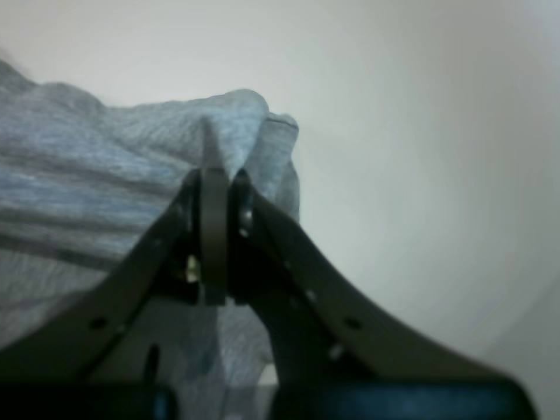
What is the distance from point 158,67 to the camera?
6.88 inches

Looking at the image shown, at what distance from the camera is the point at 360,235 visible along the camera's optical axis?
0.226 metres

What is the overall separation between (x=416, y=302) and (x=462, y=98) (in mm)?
168

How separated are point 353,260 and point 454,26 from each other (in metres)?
0.213

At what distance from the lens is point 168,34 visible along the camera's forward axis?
17.8 centimetres

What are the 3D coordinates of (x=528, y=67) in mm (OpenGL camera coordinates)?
(221, 128, -311)

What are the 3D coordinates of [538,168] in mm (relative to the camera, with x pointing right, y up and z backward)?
(226, 37, -308)

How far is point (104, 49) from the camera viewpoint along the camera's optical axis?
16.3 cm

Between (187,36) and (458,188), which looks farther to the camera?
(458,188)

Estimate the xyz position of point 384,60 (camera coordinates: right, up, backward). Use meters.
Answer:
(0.075, 0.110, -0.245)

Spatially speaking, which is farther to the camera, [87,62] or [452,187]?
[452,187]

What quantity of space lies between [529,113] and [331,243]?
0.236 m

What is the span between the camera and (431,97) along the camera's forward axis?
0.262 meters

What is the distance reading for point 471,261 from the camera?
268mm

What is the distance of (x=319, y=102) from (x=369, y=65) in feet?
0.179

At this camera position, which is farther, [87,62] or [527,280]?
[527,280]

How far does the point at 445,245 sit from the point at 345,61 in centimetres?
15.6

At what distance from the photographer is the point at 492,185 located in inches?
11.13

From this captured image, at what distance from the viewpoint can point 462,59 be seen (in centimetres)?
27.8

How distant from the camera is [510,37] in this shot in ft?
0.998

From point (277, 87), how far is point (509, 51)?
232 millimetres
